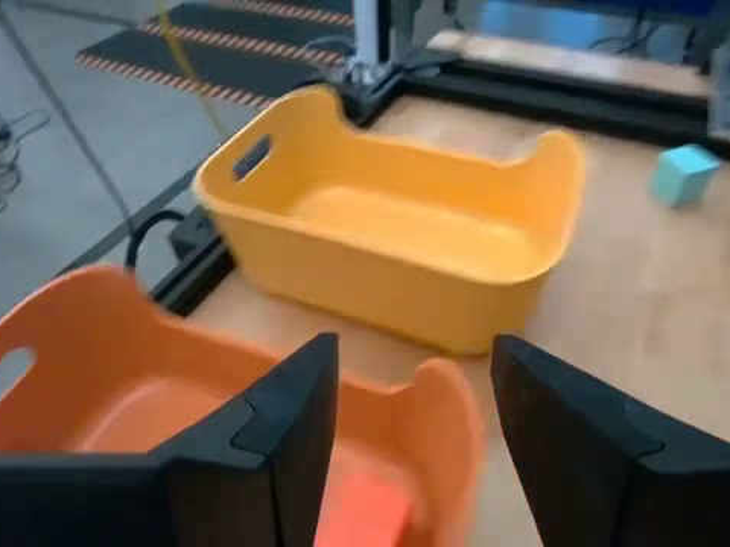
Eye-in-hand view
> Where's the light-blue cube at column 689, row 164 relative to you, gripper frame, all three ways in cm? Reply in plain English.
22.1 cm to the right, 1.2 cm up and 26.7 cm forward to get there.
